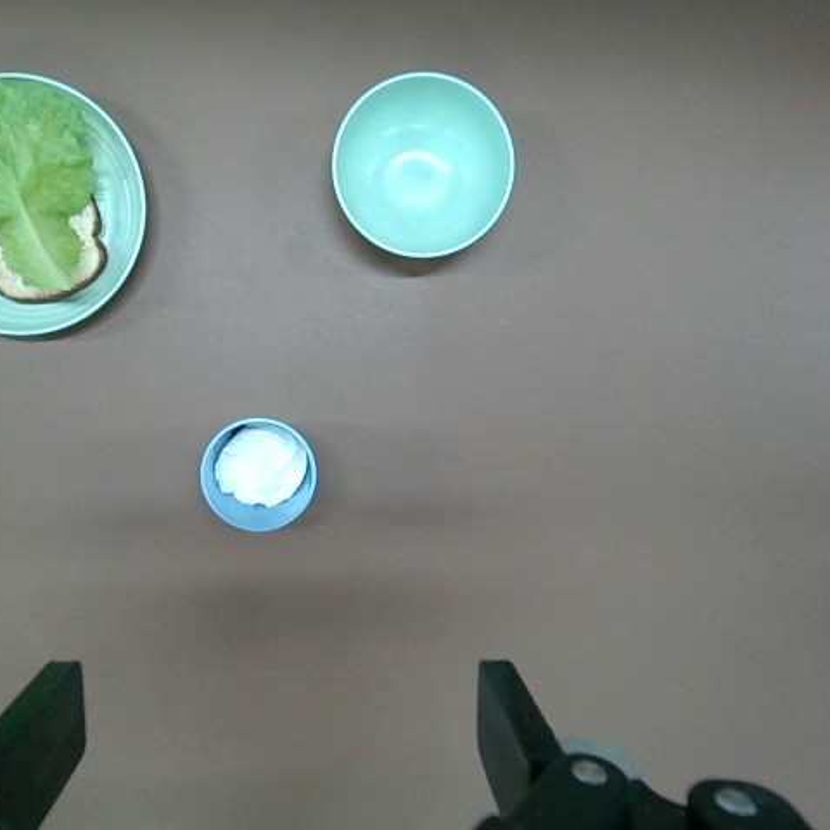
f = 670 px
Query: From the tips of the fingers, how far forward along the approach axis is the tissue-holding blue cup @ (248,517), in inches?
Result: Only counting the approach direction, the tissue-holding blue cup @ (248,517) is forward of the fingertip plane by 14.5 inches.
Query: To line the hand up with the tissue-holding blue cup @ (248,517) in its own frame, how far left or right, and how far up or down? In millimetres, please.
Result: Aligning the claw with the tissue-holding blue cup @ (248,517) in the gripper's own frame takes 52 millimetres to the left and 46 millimetres down.
